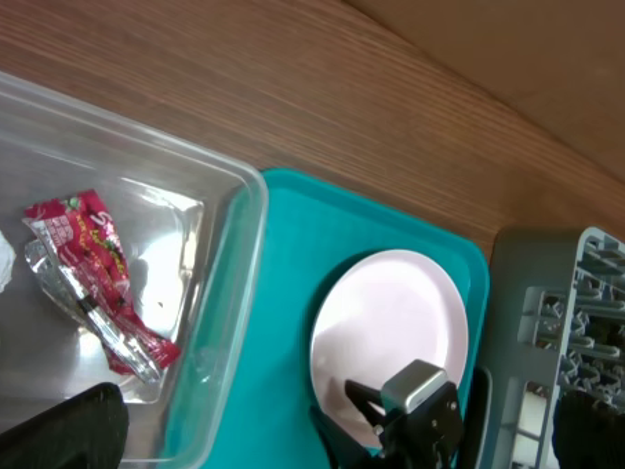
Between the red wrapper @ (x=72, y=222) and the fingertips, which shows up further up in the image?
In the image, the red wrapper @ (x=72, y=222) appears further up.
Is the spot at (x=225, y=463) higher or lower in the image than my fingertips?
The spot at (x=225, y=463) is lower in the image.
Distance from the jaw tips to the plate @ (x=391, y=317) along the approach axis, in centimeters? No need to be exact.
31 cm.
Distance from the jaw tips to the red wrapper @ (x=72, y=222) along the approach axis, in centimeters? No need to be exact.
19 cm.
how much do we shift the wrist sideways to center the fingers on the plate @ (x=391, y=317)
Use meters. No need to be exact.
Close to 0.05 m to the right.
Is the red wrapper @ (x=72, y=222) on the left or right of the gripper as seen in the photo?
That's left.
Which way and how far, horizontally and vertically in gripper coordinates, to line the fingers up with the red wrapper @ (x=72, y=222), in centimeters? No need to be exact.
You'd move 17 cm to the left and 4 cm down.
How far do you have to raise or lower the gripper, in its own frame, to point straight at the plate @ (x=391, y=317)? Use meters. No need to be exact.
The up/down move of the end effector in its own frame that lines it up with the plate @ (x=391, y=317) is 0.19 m down.
